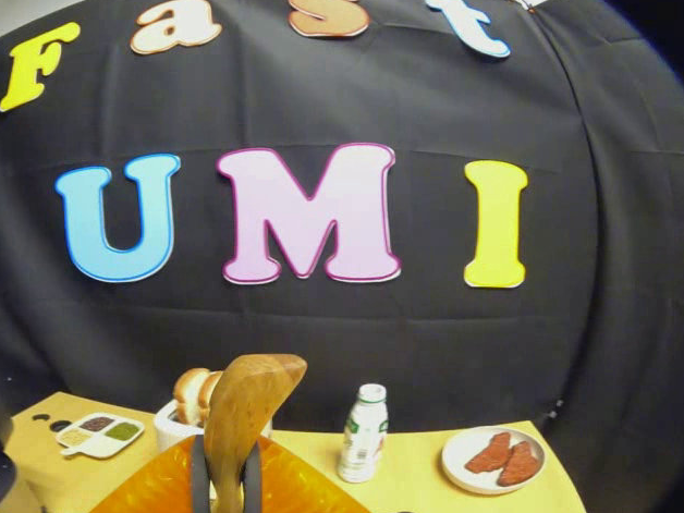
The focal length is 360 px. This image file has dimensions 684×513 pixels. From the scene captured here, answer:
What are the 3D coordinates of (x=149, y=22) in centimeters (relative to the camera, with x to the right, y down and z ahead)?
(-42.0, -73.5, 62.2)

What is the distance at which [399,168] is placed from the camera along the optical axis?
2.315 feet

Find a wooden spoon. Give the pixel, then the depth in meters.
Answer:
[253,399], 0.097 meters

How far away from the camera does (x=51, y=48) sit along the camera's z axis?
0.561m

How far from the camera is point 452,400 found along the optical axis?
0.743 meters

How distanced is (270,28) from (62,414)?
1.167m

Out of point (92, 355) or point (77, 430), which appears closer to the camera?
point (77, 430)

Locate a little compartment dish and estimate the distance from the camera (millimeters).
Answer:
(100, 432), 476 millimeters

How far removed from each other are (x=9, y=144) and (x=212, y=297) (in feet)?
2.551

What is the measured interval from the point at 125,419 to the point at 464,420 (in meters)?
0.801

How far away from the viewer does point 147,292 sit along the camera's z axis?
0.658 metres

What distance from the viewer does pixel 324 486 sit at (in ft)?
0.283

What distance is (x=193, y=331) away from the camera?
674 millimetres

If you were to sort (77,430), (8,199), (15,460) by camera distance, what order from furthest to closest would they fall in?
1. (8,199)
2. (77,430)
3. (15,460)

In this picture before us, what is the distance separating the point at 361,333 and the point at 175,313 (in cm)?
39.9

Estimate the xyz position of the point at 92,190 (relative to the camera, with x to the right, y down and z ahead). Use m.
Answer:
(-0.549, -0.188, 0.625)

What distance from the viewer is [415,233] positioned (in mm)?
714

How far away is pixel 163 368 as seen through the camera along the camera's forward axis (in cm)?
67.0

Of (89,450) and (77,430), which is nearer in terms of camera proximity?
(89,450)

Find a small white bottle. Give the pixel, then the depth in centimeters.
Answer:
(364, 430), 45.5 centimeters
